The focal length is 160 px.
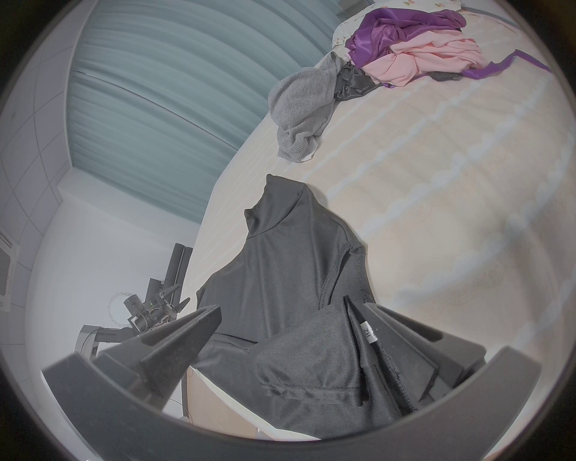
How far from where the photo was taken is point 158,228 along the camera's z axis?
2.004m

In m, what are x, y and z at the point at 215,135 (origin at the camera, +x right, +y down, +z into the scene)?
(-0.723, -0.957, 1.324)

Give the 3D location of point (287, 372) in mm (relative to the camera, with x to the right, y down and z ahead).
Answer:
(0, 172, 147)

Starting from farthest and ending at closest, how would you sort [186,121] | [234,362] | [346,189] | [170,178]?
[170,178] → [186,121] → [234,362] → [346,189]

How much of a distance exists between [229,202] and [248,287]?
1.499ft

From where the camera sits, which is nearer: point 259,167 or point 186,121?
point 259,167

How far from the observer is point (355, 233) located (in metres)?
0.164

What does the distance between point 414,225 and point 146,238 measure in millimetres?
2854

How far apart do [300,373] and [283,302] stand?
9.2 centimetres

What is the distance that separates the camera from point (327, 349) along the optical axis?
5.22 inches

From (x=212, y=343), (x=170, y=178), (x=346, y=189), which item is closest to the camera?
(x=346, y=189)

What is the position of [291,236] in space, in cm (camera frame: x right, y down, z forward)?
(0.6, 1.0, 23.5)

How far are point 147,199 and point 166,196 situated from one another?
0.390 m

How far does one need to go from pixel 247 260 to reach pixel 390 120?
34.7 cm

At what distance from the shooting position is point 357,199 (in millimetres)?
177

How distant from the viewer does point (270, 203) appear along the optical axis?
0.328 meters

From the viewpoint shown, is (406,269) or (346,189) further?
(346,189)

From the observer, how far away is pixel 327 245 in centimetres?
17.8

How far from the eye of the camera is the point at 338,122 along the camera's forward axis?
26.1 centimetres

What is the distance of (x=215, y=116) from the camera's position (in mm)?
1170

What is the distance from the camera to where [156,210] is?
2052 mm

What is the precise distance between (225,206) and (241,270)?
1.430 feet

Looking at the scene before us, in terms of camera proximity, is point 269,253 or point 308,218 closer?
point 308,218
